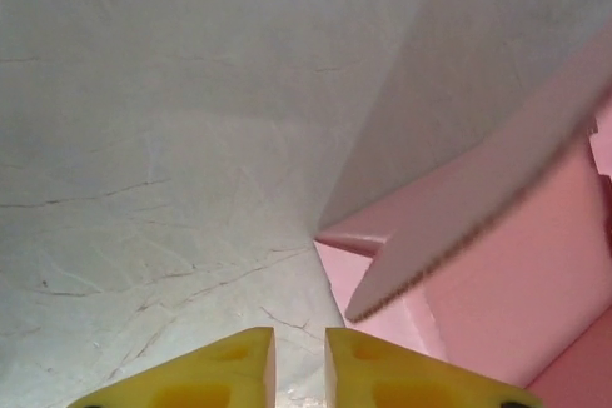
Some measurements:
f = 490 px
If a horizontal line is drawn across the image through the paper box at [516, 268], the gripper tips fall below it.
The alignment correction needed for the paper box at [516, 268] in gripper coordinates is 8.5 centimeters to the right and 4.5 centimeters down.
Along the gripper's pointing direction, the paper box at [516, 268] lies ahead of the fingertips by 8.5 centimeters.
